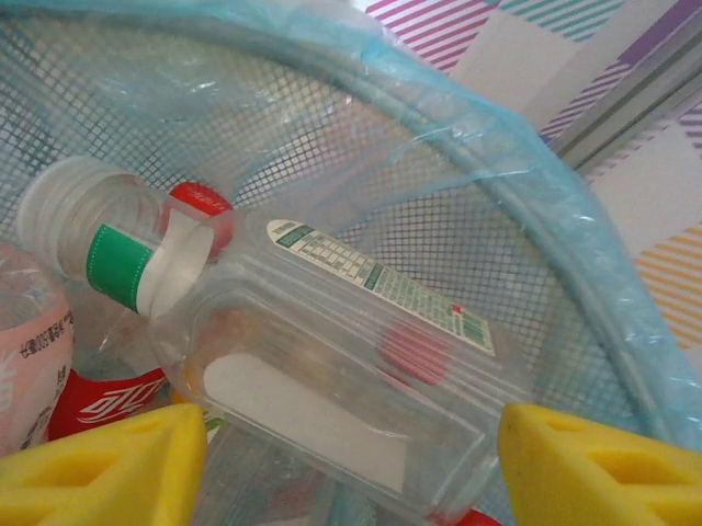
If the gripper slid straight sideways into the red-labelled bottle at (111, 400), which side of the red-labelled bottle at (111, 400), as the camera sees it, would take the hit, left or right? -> right
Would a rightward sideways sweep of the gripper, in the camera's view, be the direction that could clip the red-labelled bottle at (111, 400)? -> no
